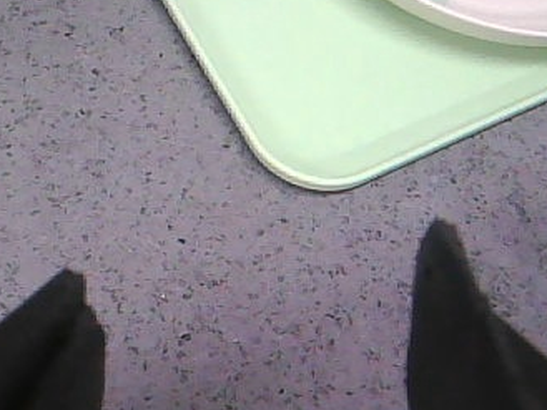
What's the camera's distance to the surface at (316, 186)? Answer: It's about 326 millimetres away.
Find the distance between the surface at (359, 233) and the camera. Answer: I'd estimate 329 millimetres.
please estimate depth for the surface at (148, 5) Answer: The depth is 363 millimetres.
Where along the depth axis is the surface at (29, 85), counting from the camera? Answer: I'd estimate 334 millimetres.
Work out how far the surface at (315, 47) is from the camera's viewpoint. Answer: It's 366 millimetres away.
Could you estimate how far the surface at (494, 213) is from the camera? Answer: The surface at (494, 213) sits about 343 millimetres away.
